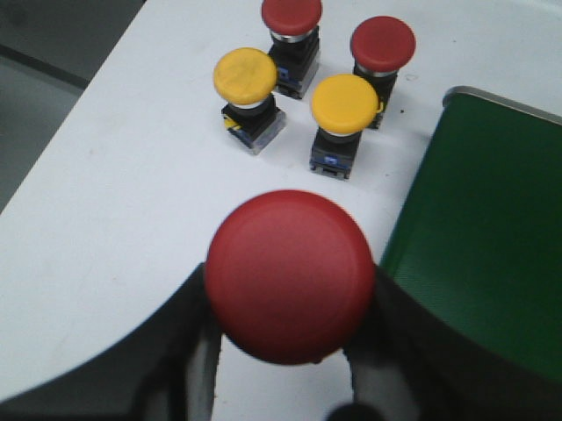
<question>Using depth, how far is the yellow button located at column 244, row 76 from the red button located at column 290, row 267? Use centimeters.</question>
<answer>17.7</answer>
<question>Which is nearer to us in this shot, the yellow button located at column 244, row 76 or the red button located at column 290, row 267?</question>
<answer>red button</answer>
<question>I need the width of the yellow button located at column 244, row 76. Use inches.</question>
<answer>1.4</answer>
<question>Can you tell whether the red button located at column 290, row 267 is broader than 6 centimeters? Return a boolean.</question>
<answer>false</answer>
